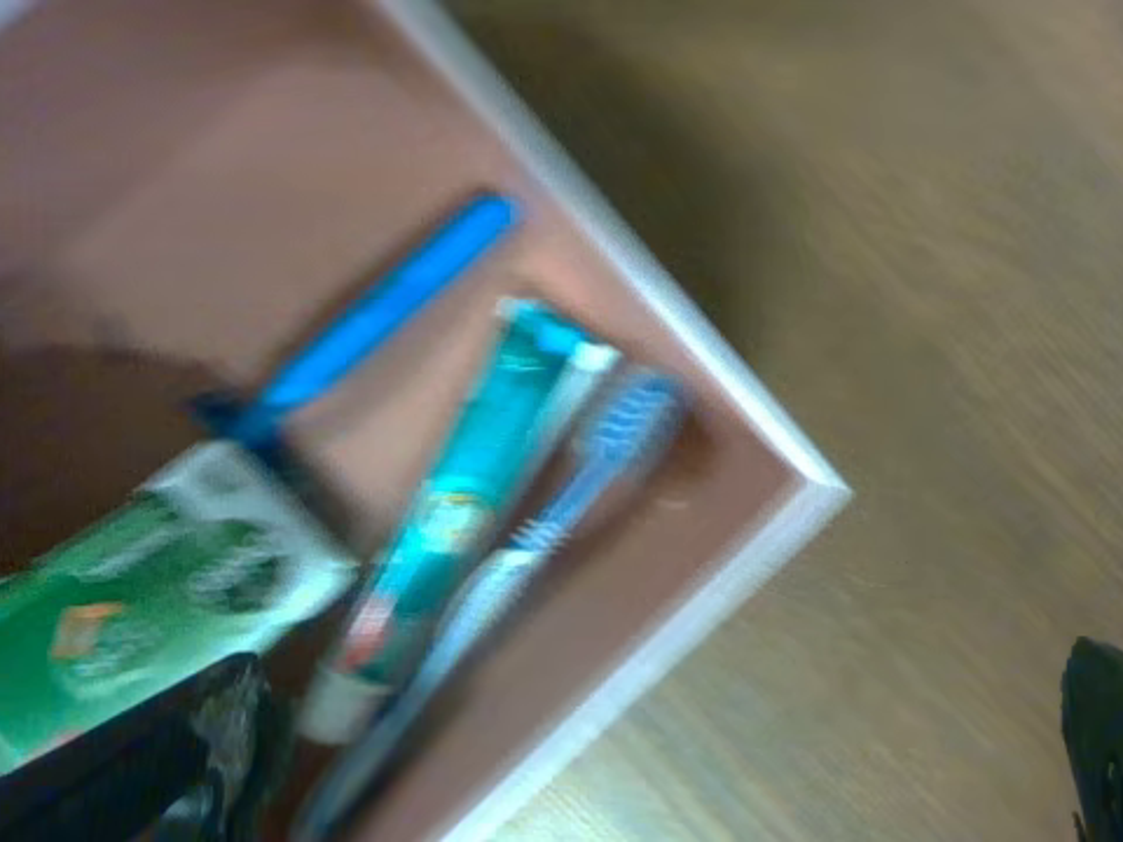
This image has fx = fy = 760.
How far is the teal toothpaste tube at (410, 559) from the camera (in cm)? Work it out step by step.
True span ≈ 15.0 cm
Edges: (299, 730), (566, 320)
Span in the image = √((566 - 299)² + (730 - 320)²) = 489 px
Depth = focal length × true span / span in the image = 760 × 15.0 / 489 = 23.3 cm
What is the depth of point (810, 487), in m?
0.170
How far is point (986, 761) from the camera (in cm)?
27.2
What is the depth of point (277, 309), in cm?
24.2
